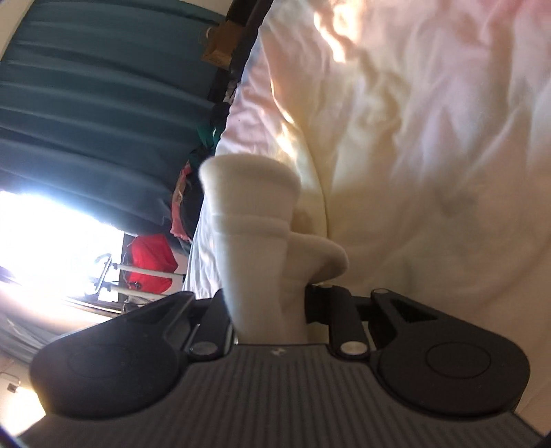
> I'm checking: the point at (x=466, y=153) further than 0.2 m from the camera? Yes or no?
no
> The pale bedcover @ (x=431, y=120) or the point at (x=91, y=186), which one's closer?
the pale bedcover @ (x=431, y=120)
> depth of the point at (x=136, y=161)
approximately 1.34 m
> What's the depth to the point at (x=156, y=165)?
approximately 1.39 m
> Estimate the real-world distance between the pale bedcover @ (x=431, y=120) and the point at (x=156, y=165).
approximately 1.52 m
